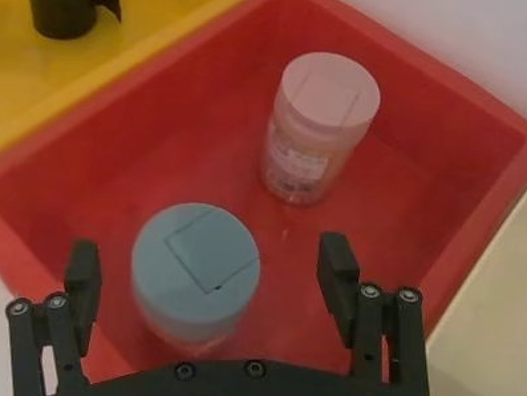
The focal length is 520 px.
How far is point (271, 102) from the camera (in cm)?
35.2
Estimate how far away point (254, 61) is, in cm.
35.0
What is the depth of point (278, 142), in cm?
27.6
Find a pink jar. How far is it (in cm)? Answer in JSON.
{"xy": [319, 130], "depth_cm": 25.0}
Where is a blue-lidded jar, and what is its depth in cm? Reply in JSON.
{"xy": [195, 271], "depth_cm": 19.4}
